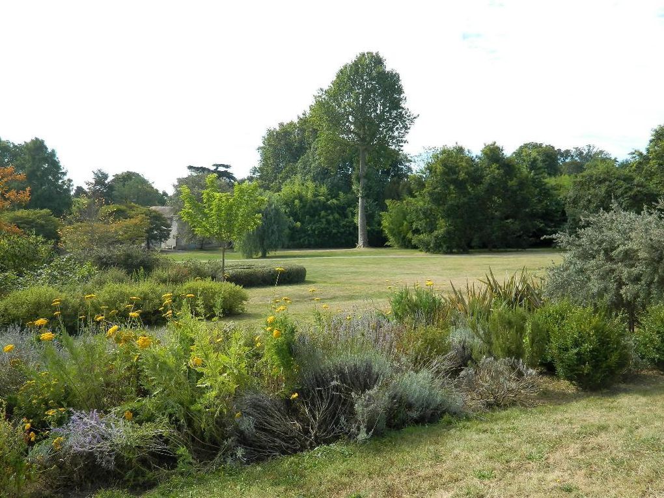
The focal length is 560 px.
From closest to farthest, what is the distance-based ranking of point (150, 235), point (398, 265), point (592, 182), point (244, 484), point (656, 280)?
point (244, 484), point (656, 280), point (398, 265), point (592, 182), point (150, 235)

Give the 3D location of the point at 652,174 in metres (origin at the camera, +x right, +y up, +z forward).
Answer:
(19.49, 4.51, 33.94)

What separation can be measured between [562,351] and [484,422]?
4.95ft

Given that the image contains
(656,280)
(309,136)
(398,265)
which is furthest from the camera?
(309,136)

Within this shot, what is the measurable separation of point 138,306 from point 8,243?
4446mm

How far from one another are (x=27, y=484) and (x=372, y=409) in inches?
87.3

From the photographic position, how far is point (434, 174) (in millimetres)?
37781

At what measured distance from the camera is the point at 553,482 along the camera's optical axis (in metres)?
3.26

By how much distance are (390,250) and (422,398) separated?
37.8m

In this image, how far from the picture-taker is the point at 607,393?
526cm

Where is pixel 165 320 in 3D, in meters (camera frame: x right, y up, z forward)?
(-3.07, -1.32, 10.26)

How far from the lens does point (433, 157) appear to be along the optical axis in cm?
4253

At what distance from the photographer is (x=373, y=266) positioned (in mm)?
25797

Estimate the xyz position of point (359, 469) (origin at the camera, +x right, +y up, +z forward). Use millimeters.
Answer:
(169, -1378, 3496)

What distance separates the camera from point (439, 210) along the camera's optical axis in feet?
124

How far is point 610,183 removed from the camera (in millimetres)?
34844

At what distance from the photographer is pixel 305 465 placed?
3596 mm

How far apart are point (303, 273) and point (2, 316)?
35.5ft

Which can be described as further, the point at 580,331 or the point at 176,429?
the point at 580,331

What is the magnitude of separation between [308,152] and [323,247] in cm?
1114

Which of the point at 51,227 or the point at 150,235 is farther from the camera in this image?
the point at 150,235

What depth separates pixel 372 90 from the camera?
45.2m

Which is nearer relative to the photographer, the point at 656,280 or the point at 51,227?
the point at 656,280
